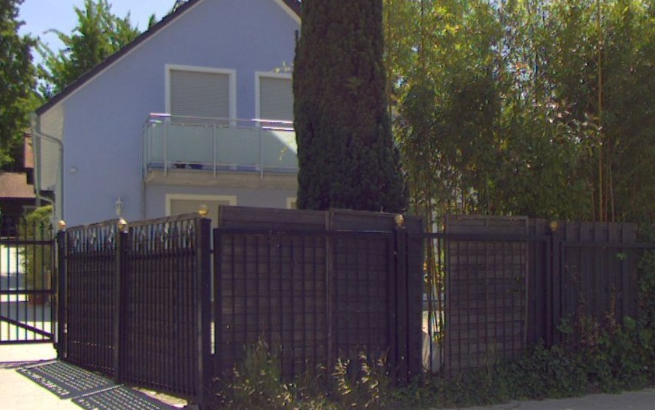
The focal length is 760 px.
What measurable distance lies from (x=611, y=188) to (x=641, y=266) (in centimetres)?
105

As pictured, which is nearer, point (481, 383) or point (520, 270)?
point (481, 383)

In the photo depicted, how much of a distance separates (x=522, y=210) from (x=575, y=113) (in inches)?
52.1

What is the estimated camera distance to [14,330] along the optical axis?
11918 mm

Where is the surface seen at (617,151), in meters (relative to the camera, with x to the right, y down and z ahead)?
(3.80, -0.66, 10.32)

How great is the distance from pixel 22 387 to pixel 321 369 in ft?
10.5

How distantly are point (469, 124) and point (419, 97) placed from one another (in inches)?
27.8

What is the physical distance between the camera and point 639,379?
31.0 ft

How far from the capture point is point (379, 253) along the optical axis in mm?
8180

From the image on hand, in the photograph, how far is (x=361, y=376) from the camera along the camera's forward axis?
769 centimetres

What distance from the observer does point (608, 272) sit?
9.63 metres

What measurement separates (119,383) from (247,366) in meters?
1.91

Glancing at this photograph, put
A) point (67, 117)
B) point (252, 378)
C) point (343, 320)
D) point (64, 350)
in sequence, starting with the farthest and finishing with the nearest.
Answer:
point (67, 117) > point (64, 350) > point (343, 320) > point (252, 378)

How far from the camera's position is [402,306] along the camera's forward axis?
804 centimetres

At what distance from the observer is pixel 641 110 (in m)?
10.3

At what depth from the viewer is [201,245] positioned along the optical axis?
7.02m

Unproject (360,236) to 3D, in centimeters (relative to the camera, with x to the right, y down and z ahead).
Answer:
(35, 33, 808)

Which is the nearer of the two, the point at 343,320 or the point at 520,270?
the point at 343,320

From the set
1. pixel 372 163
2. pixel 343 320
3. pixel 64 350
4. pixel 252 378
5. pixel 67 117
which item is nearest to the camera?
pixel 252 378

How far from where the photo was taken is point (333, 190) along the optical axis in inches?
341

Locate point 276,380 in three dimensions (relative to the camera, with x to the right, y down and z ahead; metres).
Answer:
(-0.49, 1.63, 7.30)

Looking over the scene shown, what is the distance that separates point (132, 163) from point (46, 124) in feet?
8.80

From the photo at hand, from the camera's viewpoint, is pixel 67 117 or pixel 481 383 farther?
pixel 67 117
